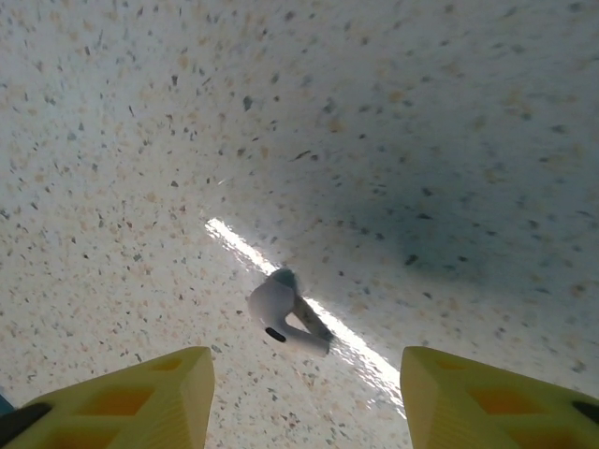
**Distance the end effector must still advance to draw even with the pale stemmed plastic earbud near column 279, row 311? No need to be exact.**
Approximately 3 centimetres

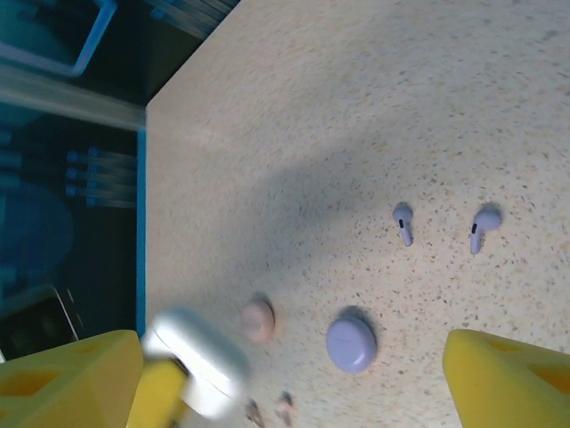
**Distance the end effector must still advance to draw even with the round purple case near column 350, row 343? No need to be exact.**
Approximately 16 centimetres

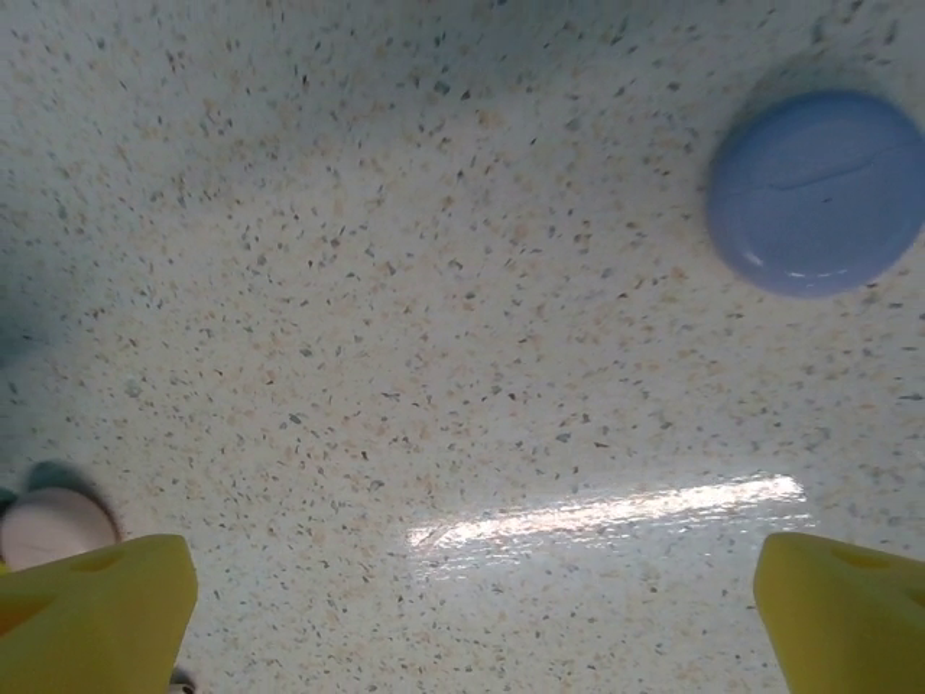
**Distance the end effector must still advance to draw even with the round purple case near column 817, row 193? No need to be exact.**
Approximately 7 centimetres

